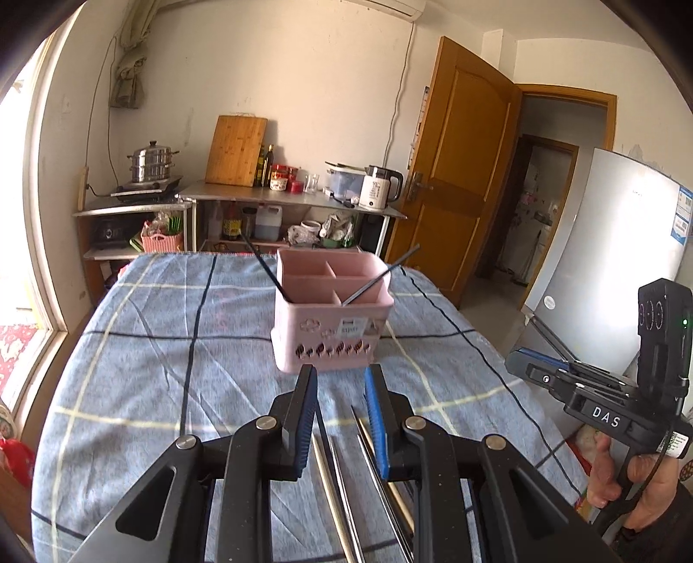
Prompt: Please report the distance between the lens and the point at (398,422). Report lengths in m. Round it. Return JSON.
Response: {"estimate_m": 0.08}

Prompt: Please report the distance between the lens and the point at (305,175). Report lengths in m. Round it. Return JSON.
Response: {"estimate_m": 1.53}

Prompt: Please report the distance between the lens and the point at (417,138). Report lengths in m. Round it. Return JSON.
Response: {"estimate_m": 1.28}

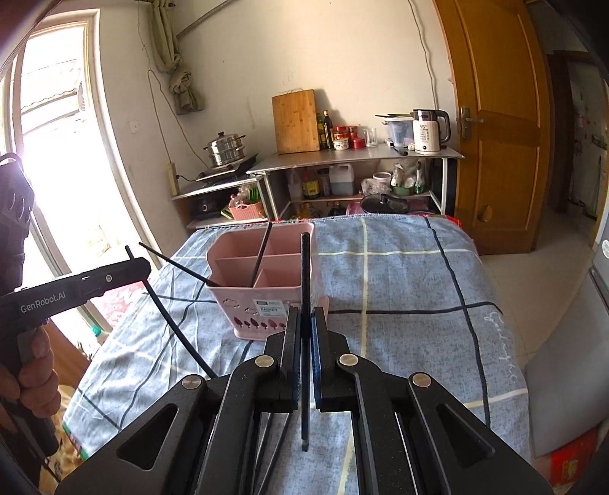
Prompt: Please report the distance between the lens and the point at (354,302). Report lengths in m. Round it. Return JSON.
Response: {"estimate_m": 0.36}

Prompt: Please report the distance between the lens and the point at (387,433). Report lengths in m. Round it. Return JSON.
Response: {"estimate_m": 0.05}

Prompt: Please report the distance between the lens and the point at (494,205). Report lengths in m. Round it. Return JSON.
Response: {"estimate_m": 1.09}

